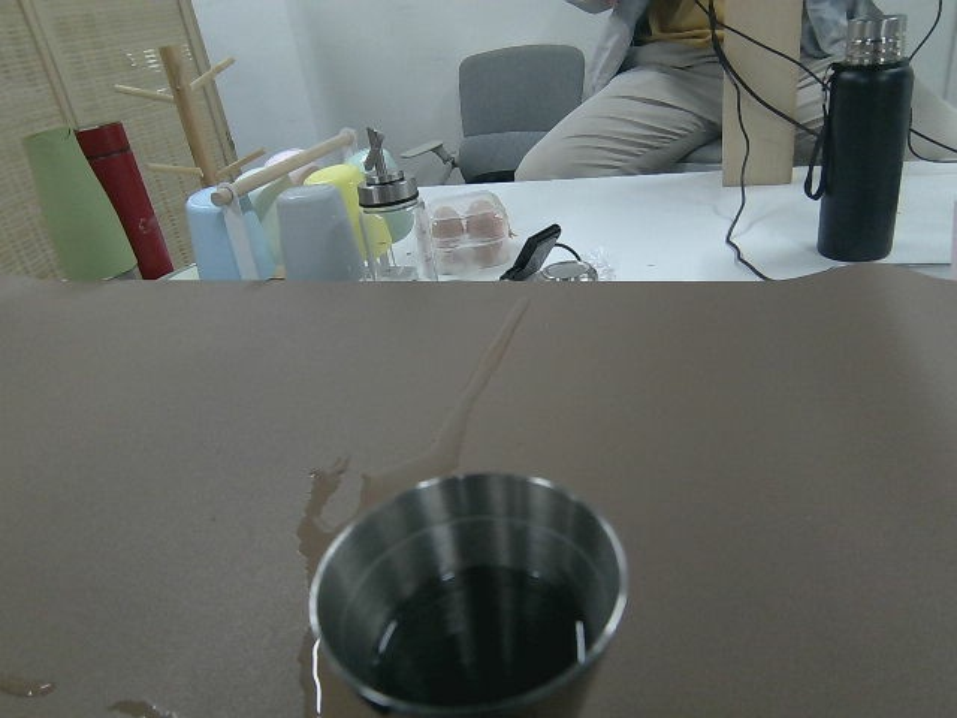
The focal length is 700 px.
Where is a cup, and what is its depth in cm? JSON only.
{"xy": [467, 599], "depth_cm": 12.7}
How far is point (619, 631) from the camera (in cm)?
23.1
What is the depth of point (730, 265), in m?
0.75
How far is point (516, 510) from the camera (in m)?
0.12
